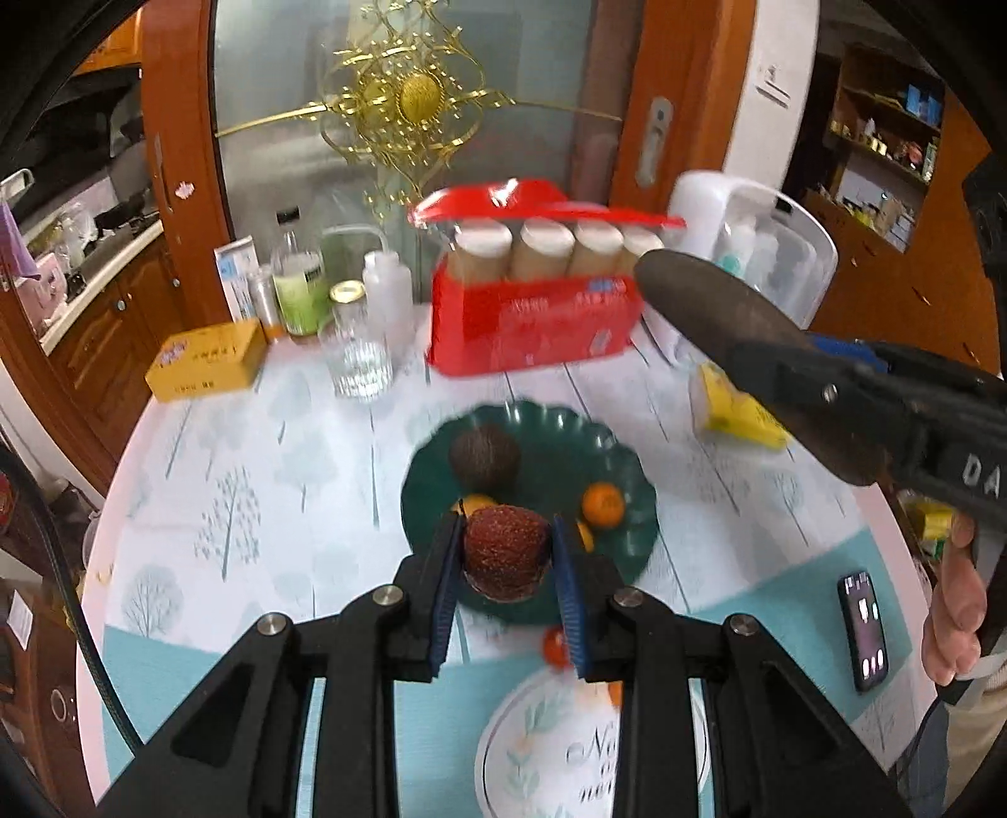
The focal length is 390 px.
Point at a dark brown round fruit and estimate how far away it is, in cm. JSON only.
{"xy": [484, 455], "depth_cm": 33.1}
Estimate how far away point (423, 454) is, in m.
0.364
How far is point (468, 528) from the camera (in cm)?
11.6
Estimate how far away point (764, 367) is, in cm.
9.8
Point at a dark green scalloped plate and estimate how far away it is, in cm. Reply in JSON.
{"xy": [622, 540], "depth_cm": 33.9}
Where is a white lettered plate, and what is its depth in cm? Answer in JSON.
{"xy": [554, 749], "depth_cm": 22.1}
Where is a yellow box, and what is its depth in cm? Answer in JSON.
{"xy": [205, 358], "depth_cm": 39.8}
